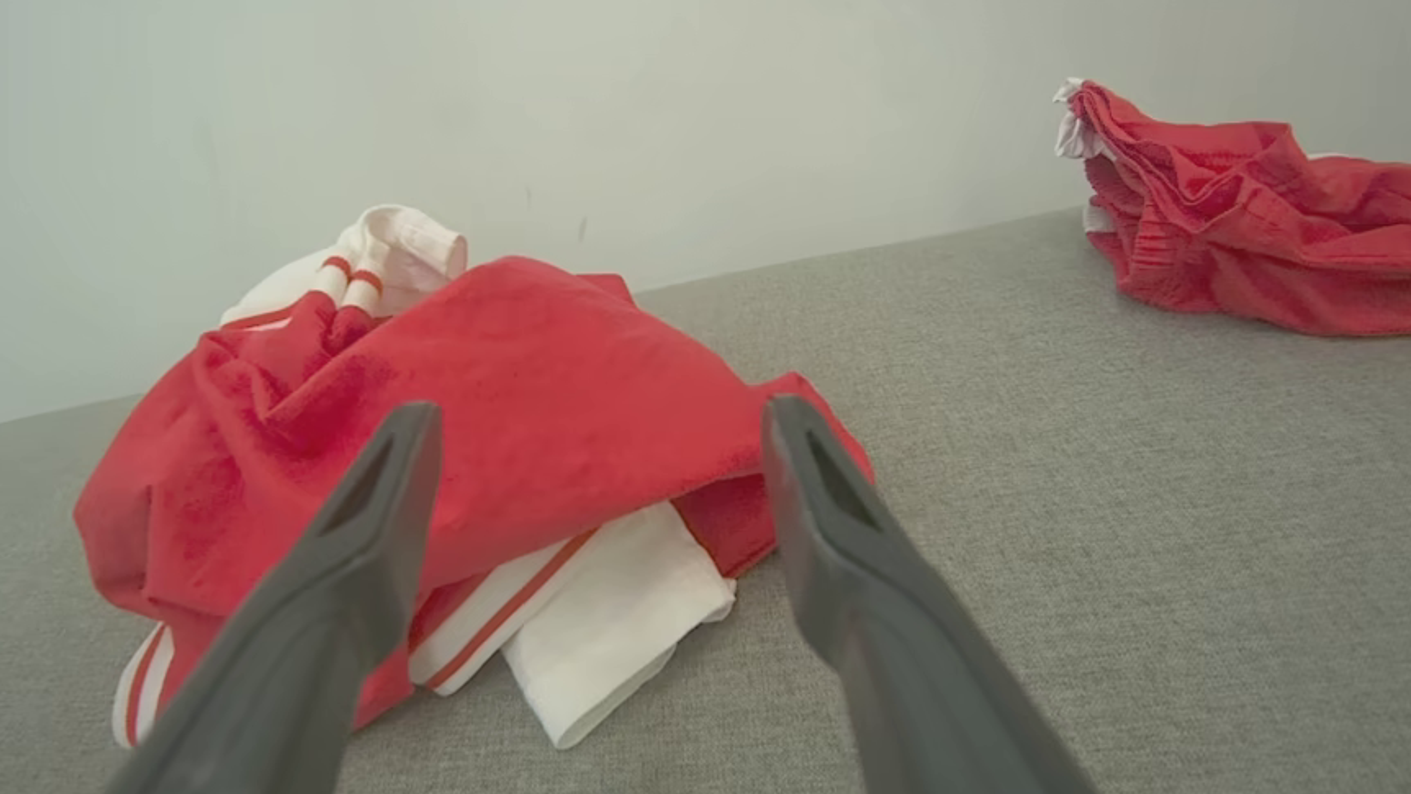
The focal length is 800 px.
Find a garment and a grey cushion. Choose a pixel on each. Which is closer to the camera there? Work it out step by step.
Garment: at (1316, 244), depth ~ 26.5 cm
Grey cushion: at (1302, 547), depth ~ 20.7 cm
Compare the depths: 20.7 < 26.5
Closer to the camera: grey cushion
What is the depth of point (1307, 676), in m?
0.179
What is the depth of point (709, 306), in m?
0.431
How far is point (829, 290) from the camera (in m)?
0.413
